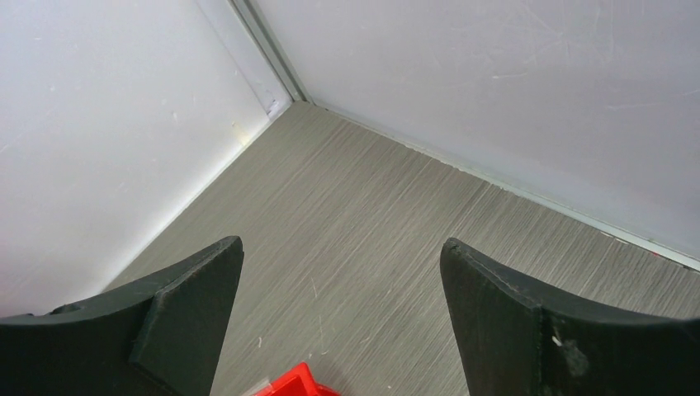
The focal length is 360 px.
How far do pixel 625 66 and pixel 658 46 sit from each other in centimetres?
2.4

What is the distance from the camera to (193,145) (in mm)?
626

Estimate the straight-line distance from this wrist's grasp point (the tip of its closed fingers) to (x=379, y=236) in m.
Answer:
0.310

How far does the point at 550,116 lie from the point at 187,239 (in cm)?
53.6

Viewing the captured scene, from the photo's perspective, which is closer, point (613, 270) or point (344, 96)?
point (613, 270)

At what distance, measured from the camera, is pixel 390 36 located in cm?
40.4

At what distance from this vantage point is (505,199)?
0.420 meters

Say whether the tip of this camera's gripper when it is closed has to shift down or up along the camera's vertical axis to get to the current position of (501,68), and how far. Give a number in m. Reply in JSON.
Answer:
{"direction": "up", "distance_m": 0.143}

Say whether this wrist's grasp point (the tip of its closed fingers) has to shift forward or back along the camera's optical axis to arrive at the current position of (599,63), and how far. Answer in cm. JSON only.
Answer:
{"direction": "forward", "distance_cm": 11.5}

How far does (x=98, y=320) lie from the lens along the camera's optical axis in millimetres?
65

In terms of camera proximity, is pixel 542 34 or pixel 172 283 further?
pixel 542 34

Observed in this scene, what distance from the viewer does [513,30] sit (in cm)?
29.3

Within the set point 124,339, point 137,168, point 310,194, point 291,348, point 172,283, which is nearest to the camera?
point 124,339

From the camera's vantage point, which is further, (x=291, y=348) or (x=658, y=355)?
(x=291, y=348)

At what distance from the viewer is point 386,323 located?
1.281 ft

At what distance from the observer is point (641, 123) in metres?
0.277

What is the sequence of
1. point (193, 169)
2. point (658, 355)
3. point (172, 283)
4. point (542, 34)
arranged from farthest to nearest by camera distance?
point (193, 169)
point (542, 34)
point (172, 283)
point (658, 355)

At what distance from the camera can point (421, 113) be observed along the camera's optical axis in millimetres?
473

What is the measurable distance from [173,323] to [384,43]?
0.404 m

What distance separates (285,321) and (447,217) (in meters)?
0.236

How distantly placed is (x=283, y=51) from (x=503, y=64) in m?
0.409

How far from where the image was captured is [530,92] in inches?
12.92

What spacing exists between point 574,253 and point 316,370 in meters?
0.297

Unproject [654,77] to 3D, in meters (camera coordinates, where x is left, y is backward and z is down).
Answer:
(-0.216, -0.247, -0.087)

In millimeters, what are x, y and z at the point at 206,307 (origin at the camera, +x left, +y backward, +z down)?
(44, -112, 33)

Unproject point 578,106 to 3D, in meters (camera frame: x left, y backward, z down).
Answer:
(-0.200, -0.303, -0.083)

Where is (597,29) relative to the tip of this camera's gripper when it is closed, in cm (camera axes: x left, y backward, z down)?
(-18.0, -9.9, -14.0)
